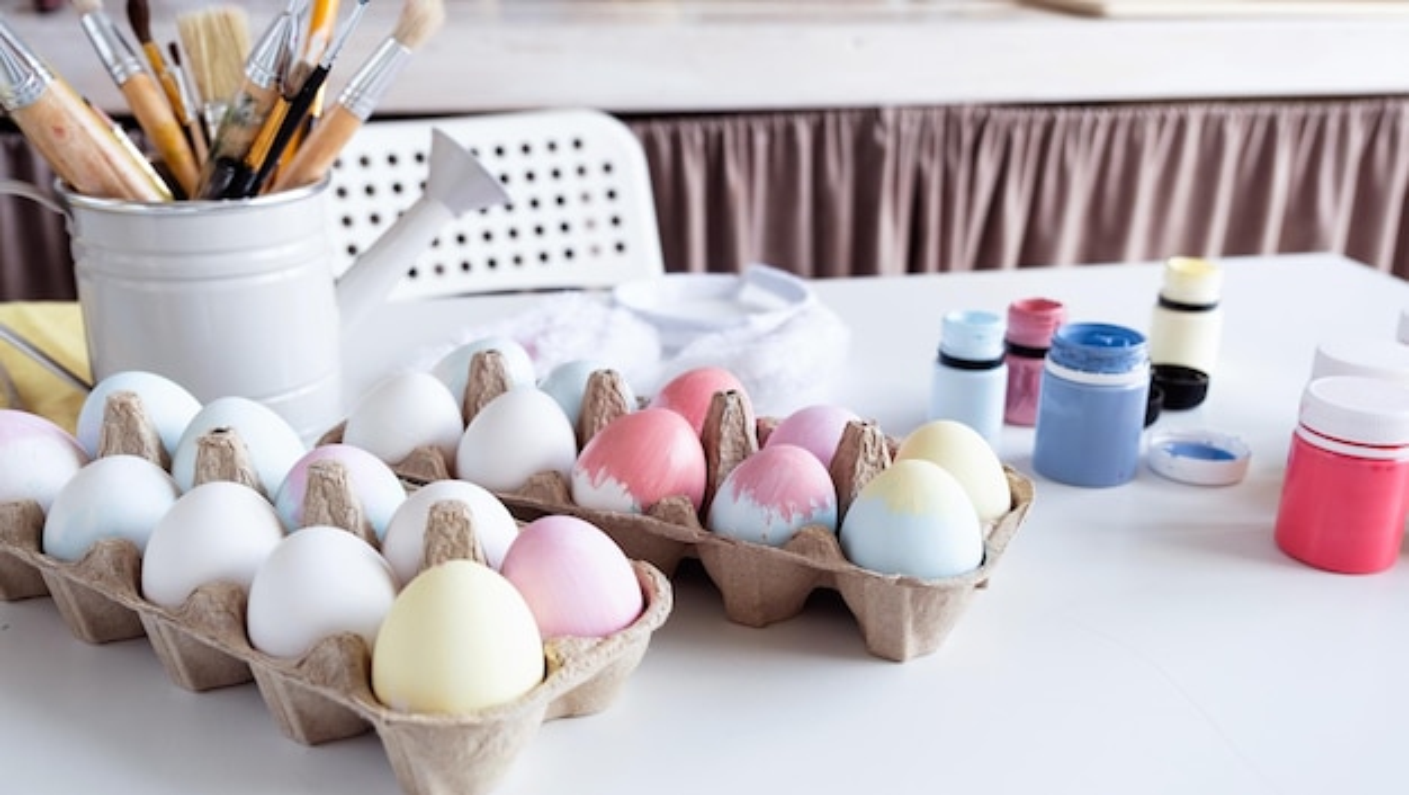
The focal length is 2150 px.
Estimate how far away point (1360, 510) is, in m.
0.752
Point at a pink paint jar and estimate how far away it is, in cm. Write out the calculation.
Location: (1027, 354)
Edges: (1016, 424), (1038, 298)
Apparent size = sqrt((1038 - 1016)^2 + (424 - 298)^2) = 128 px
Real size: about 5.4 cm
Distance from the camera = focal length * real size / apparent size = 2150 * 5.4 / 128 = 90.7 cm
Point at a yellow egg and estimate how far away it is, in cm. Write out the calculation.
Location: (455, 642)
Edges: (372, 670), (532, 618)
Apparent size = sqrt((532 - 372)^2 + (670 - 618)^2) = 168 px
Real size: about 4.7 cm
Distance from the camera = focal length * real size / apparent size = 2150 * 4.7 / 168 = 60.1 cm
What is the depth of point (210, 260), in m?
0.792
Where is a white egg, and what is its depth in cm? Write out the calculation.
Location: (318, 591)
Edges: (248, 622), (386, 561)
Apparent size = sqrt((386 - 248)^2 + (622 - 561)^2) = 151 px
Real size: about 4.4 cm
Distance from the camera = focal length * real size / apparent size = 2150 * 4.4 / 151 = 62.6 cm
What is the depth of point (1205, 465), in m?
0.835
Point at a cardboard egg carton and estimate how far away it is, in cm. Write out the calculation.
Location: (750, 561)
Edges: (331, 433), (986, 582)
Apparent size = sqrt((986 - 331)^2 + (582 - 433)^2) = 672 px
Real size: about 22.0 cm
Distance from the camera = focal length * real size / apparent size = 2150 * 22.0 / 672 = 70.4 cm
